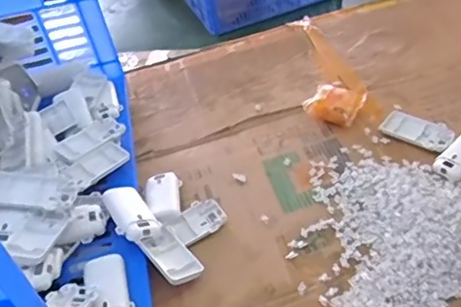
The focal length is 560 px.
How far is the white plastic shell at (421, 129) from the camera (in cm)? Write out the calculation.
Edges: (383, 120), (451, 143)
Actual span ≈ 10.0 cm
Apparent span = √((451 − 383)² + (143 − 120)²) = 72 px
Distance from the camera = focal length × actual span ÷ apparent span = 560 × 10.0 ÷ 72 = 77.8 cm
